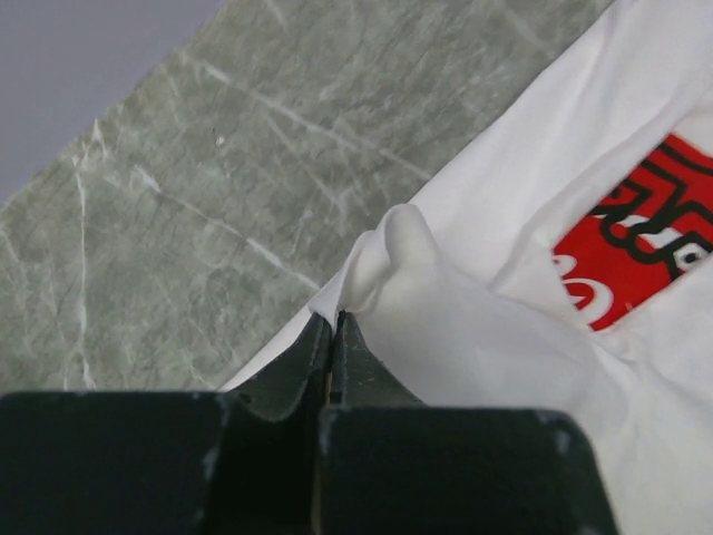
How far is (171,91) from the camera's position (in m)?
0.341

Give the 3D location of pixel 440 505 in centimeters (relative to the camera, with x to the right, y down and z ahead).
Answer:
(0.6, 1.6, 2.9)

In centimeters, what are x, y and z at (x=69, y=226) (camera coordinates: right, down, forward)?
(-21.0, -3.2, 31.8)

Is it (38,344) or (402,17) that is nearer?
(38,344)

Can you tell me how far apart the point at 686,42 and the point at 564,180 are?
0.129 meters

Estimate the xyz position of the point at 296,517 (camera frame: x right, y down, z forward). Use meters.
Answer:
(-0.009, 0.040, 0.069)

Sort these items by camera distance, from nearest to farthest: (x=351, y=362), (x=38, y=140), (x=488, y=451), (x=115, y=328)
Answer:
1. (x=488, y=451)
2. (x=351, y=362)
3. (x=115, y=328)
4. (x=38, y=140)

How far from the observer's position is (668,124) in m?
0.288

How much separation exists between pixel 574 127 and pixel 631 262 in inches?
3.91

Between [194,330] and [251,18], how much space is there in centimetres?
25.5

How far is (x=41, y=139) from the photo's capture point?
12.73 inches

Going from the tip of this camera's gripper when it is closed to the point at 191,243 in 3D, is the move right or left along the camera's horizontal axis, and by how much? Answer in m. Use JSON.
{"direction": "left", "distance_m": 0.110}

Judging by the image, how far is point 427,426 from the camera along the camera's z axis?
0.107 ft

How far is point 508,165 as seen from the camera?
0.294m

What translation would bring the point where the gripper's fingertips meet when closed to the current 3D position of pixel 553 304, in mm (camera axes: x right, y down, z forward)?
(123, 3, 108)

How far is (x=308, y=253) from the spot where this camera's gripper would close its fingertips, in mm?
153

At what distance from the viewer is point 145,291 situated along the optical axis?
300 millimetres

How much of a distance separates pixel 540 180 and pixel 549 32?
0.127 metres

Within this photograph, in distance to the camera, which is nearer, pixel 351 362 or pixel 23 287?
pixel 351 362

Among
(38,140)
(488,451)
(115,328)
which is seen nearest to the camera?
(488,451)

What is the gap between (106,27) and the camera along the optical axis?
308 mm

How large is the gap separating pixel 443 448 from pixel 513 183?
286 mm

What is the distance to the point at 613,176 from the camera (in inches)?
11.30

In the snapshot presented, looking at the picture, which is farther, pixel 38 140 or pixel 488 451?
pixel 38 140

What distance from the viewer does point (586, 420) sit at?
0.239 meters

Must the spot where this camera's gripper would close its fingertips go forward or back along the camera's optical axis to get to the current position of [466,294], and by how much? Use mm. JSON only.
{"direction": "forward", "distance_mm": 110}
